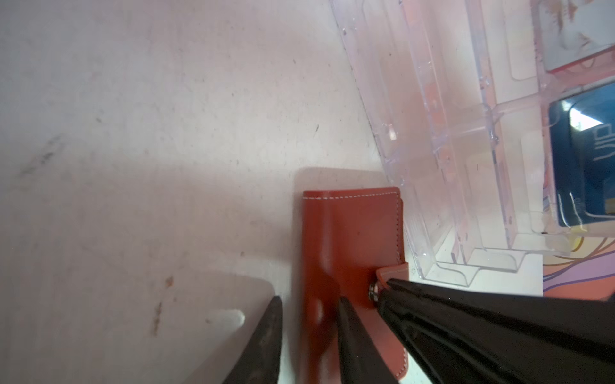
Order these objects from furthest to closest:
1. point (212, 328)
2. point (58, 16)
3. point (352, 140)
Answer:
point (352, 140) > point (212, 328) > point (58, 16)

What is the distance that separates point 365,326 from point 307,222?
0.059 m

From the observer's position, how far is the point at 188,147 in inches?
3.03

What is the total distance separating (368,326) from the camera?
0.109 metres

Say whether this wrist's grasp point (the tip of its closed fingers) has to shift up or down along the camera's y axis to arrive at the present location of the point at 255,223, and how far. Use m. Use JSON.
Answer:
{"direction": "up", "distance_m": 0.037}

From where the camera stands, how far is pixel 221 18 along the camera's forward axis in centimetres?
8.4

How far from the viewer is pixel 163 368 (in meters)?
0.072

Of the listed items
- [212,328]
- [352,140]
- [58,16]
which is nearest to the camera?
[58,16]

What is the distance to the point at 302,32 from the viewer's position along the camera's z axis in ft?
0.347

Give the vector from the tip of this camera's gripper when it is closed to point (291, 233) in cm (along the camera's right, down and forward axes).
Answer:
(-0.8, -3.1, 0.8)

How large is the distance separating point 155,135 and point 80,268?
0.042 metres

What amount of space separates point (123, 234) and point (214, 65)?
0.063 meters

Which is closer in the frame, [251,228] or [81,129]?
[81,129]

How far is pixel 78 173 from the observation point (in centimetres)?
6.1

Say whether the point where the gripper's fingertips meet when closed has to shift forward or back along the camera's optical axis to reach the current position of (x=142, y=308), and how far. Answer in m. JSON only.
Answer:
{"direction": "back", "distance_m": 0.025}

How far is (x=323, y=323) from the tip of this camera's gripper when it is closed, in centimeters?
0.8

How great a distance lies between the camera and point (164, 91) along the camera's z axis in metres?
0.073

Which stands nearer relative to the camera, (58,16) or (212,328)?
(58,16)

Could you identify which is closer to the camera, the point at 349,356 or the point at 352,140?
the point at 349,356

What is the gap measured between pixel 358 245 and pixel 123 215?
0.307 feet

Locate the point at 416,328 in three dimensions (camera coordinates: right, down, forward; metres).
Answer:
(0.046, 0.057, 0.093)

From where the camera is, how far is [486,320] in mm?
75

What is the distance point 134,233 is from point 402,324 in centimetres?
11.1

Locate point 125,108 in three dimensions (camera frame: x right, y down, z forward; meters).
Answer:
(-0.058, -0.023, 0.067)

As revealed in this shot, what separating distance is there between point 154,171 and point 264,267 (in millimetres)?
54

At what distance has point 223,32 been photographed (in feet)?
0.276

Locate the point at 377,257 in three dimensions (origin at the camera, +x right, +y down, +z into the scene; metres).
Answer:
(0.036, 0.034, 0.114)
